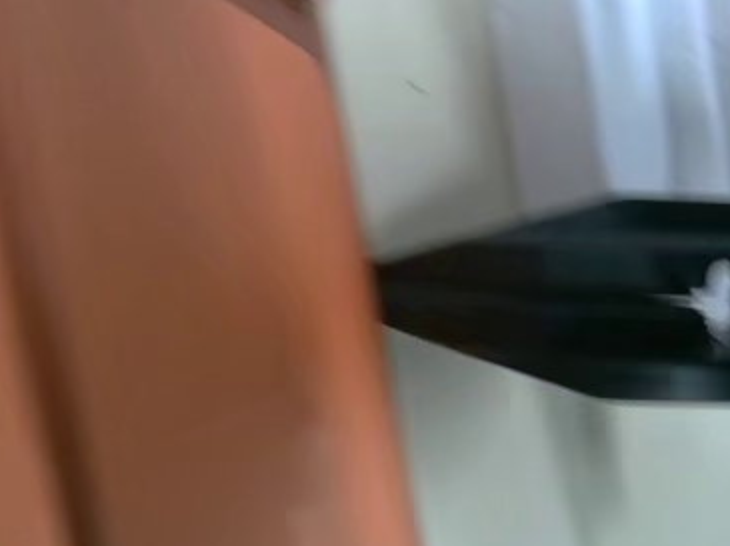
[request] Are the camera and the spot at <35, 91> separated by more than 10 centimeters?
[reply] No.
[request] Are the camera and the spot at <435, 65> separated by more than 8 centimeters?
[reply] Yes.
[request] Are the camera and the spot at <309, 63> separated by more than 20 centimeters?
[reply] No.
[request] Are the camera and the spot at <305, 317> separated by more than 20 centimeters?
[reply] No.
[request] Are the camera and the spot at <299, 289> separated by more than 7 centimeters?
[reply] Yes.
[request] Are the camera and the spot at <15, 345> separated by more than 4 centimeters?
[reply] Yes.
